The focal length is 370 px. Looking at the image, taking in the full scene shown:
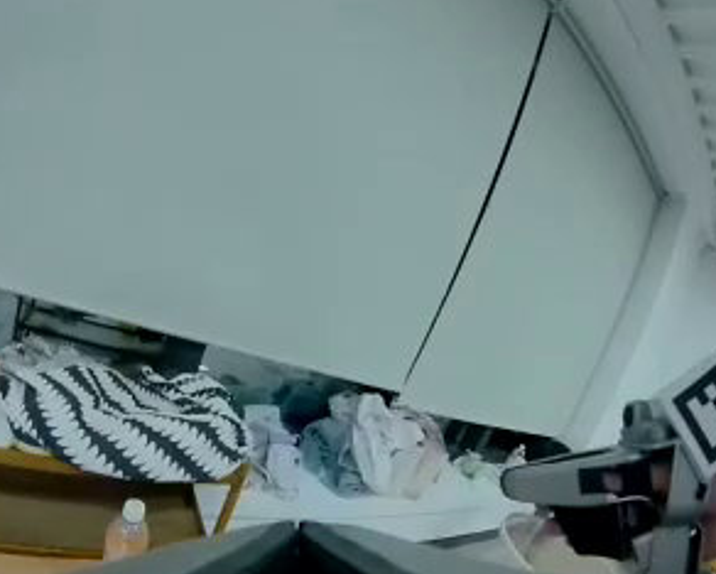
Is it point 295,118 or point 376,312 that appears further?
point 376,312

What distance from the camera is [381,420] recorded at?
1353 mm

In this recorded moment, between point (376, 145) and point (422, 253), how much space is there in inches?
16.39

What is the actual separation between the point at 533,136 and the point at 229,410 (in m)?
1.609

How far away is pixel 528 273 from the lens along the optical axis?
5.676 ft

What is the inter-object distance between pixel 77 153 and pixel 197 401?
0.674 metres

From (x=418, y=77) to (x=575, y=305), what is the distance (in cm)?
157.4

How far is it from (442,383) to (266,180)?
113.2 centimetres

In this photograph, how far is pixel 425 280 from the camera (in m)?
1.394

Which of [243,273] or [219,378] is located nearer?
[243,273]

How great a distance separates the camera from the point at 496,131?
1414 millimetres

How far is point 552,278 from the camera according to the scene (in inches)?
73.04

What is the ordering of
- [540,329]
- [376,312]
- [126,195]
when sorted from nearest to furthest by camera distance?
[126,195], [376,312], [540,329]

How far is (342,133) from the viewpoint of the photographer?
3.579 feet

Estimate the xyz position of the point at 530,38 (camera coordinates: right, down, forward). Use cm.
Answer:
(74.2, -105.7, 141.1)

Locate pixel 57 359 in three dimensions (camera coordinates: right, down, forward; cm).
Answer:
(-56.5, 12.2, 55.2)

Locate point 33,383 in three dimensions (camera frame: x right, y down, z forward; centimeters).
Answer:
(-53.0, 14.4, 45.3)

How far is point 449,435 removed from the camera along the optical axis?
2.128m

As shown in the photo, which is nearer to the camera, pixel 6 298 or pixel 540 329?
pixel 6 298

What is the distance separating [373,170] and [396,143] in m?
0.122

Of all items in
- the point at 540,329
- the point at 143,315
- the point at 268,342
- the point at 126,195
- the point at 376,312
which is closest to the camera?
the point at 126,195

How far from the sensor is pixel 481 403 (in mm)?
1809

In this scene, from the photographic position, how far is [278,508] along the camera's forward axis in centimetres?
105.1
